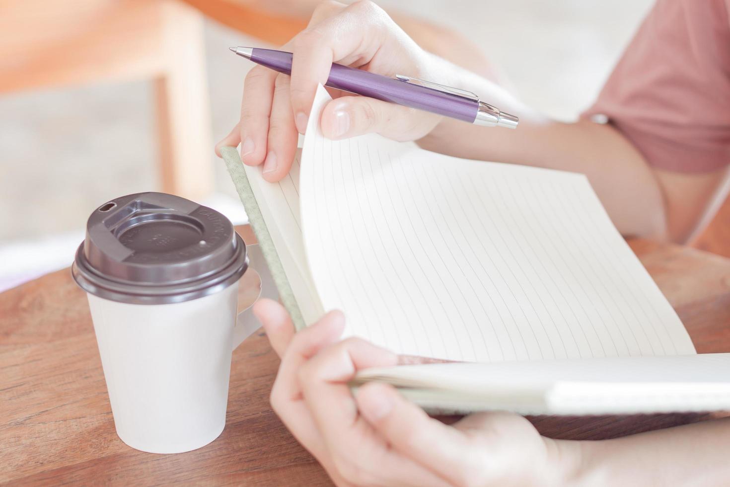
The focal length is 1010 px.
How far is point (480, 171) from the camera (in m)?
0.571
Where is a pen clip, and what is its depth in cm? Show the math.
Position in the image: (439, 87)
Edge pixels: (396, 76), (478, 97)
Size in the image = √((478 − 396)² + (97 − 76)²) = 85 px
Real size ≈ 4.4 cm
Depth = focal length × real size ÷ size in the image = 1010 × 4.4 ÷ 85 = 52.3 cm
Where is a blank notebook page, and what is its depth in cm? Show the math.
Position in the image: (472, 256)
Edge pixels: (299, 192), (691, 341)
Size in the image = √((691 − 299)² + (341 − 192)²) = 419 px
Real size ≈ 20.4 cm
Depth = focal length × real size ÷ size in the image = 1010 × 20.4 ÷ 419 = 49.2 cm
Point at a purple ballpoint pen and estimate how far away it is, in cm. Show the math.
Position in the image: (396, 89)
Edge pixels: (232, 49), (517, 120)
Size in the image = √((517 − 232)² + (120 − 49)²) = 294 px
Real size ≈ 14.8 cm
Depth = focal length × real size ÷ size in the image = 1010 × 14.8 ÷ 294 = 50.8 cm
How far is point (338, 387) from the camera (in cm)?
39.7
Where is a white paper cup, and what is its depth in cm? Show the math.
Position in the image: (164, 315)
Edge pixels: (153, 193), (175, 451)
Size in the image = √((175 − 153)² + (451 − 193)²) = 259 px
Real size ≈ 11.0 cm
Depth = focal length × real size ÷ size in the image = 1010 × 11.0 ÷ 259 = 42.9 cm
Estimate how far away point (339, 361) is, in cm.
39.6
